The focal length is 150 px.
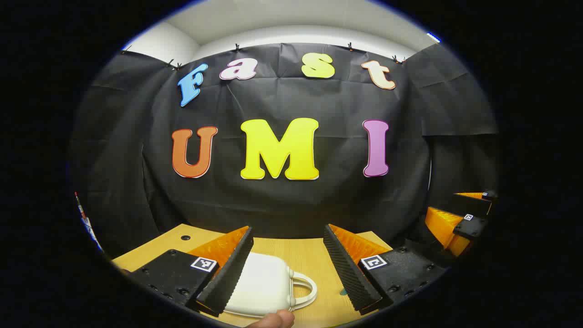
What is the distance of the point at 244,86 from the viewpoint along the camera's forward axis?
64.4cm

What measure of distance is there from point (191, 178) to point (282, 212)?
529mm

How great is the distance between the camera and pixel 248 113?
0.664 m

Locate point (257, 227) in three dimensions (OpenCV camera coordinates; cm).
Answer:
(-16.6, 34.1, 66.3)

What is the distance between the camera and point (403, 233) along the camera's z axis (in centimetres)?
55.7

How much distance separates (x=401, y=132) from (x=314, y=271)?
0.848 metres

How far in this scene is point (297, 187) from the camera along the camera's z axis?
0.671 meters

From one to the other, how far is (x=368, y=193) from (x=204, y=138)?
900 mm

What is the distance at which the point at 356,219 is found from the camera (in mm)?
652

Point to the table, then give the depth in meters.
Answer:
(314,255), 0.478 meters

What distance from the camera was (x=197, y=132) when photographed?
25.91 inches

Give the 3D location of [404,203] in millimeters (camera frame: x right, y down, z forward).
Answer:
(606, 220, 575)

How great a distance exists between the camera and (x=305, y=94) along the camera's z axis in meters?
0.662

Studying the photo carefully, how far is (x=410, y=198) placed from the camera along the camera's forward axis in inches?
21.95

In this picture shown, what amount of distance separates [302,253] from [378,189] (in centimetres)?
50.0
